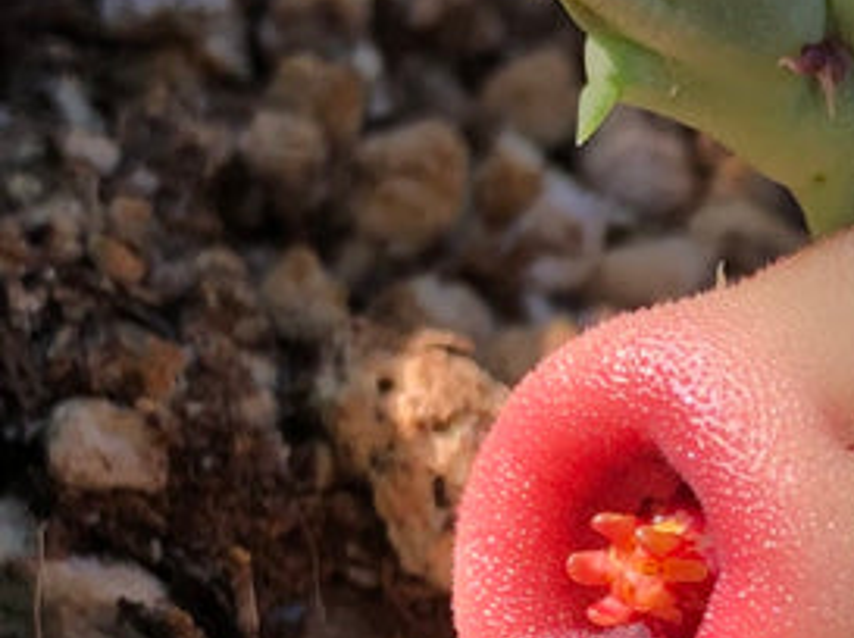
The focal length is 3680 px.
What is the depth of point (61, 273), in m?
0.15
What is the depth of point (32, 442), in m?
0.15
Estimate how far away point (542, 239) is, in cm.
17.0
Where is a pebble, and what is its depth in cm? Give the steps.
Location: (411, 436)
Opposite edges: (401, 339), (433, 586)
Size in the image = sqrt((433 - 401)**2 + (586 - 339)**2) = 249 px
Physical size ~ 1.0 cm
Depth = focal length * physical size / size in the image = 3680 * 1.0 / 249 = 14.8 cm
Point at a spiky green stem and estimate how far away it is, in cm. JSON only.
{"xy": [786, 26], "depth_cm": 12.8}
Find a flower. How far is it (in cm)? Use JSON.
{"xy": [814, 542], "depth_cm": 12.3}
